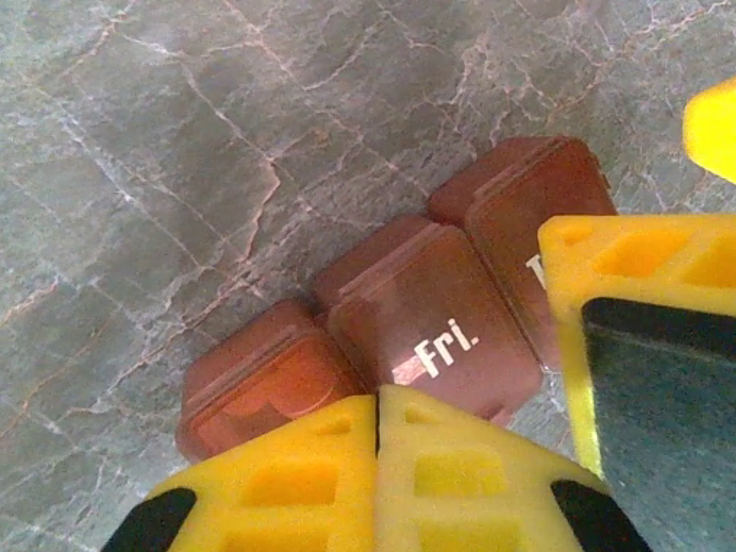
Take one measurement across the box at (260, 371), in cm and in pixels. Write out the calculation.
Physical size ≈ 2.6 cm
Opposite edges: (182, 405), (332, 342)
Size in the image = √((332 − 182)² + (405 − 342)²) = 163 px
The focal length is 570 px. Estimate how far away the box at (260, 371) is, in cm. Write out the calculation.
Depth = focal length × physical size / size in the image = 570 × 2.6 / 163 = 9.1 cm
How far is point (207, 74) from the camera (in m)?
0.102
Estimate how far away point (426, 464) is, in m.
0.066
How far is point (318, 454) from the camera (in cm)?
6.8
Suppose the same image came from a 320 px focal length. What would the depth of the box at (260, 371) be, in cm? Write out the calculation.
Depth = focal length × physical size / size in the image = 320 × 2.6 / 163 = 5.1 cm
